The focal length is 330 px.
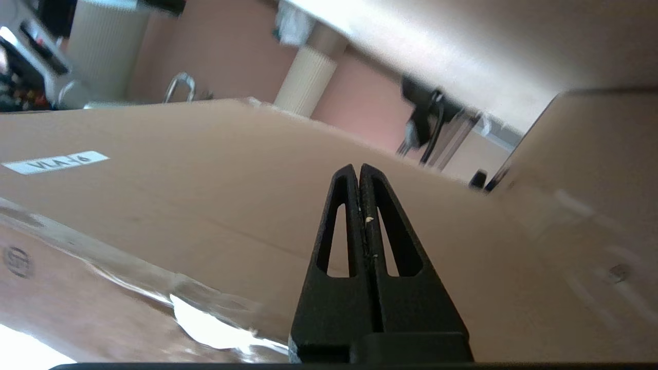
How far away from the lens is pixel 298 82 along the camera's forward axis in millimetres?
1375

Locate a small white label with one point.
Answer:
(55,162)

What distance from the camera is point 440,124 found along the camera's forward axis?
1.351m

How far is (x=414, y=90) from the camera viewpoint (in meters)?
1.378

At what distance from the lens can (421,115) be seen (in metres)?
1.380

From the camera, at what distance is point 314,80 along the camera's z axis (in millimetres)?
1379

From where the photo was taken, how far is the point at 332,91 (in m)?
1.588

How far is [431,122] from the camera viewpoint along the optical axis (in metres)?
1.372
